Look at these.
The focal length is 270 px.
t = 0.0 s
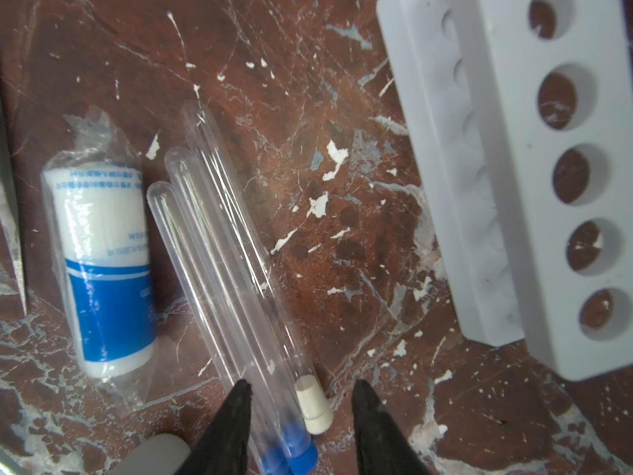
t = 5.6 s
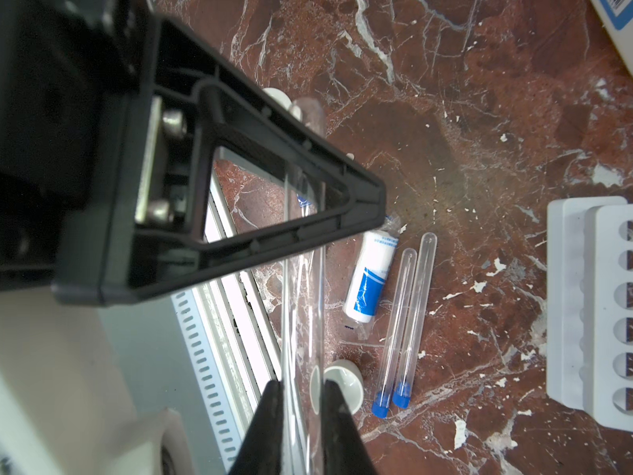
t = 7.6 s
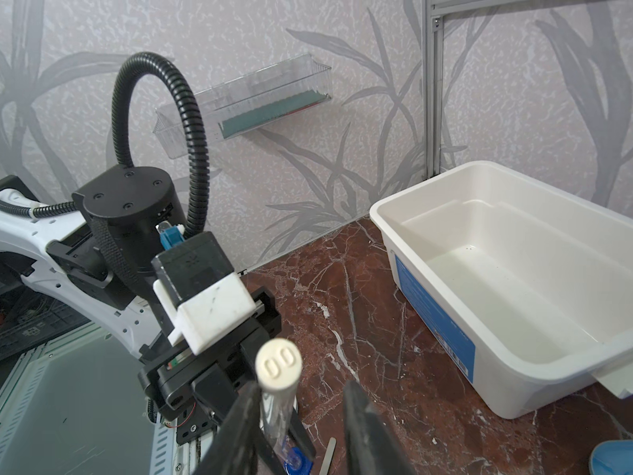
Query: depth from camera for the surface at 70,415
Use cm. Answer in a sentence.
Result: It's about 52 cm away.
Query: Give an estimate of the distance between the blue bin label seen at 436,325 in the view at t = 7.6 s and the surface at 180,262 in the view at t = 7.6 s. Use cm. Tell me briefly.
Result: About 41 cm.
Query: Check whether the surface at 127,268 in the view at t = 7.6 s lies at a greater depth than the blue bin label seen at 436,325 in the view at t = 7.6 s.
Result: no
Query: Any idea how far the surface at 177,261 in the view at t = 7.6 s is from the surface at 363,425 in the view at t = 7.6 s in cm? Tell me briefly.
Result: Approximately 10 cm.
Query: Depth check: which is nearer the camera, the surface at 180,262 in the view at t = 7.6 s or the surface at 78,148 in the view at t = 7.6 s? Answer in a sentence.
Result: That's the surface at 180,262 in the view at t = 7.6 s.
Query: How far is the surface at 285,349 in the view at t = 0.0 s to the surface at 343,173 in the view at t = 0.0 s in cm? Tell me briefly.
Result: Straight line: 9 cm.
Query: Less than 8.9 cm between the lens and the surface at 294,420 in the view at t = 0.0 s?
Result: no
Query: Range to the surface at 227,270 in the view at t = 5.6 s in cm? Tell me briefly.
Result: Approximately 7 cm.
